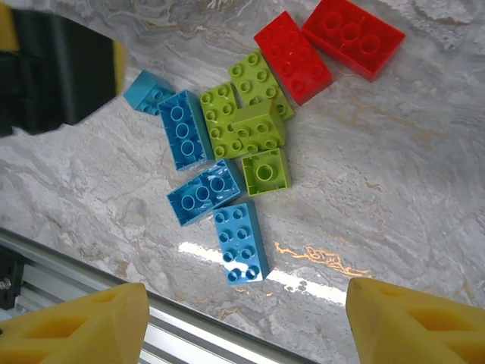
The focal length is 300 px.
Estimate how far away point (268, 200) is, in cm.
25.0
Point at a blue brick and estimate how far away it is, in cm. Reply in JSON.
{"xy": [245, 259], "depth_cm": 23.3}
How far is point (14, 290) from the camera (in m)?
0.360
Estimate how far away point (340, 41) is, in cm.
21.0
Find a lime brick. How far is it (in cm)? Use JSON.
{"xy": [253, 79], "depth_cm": 24.4}
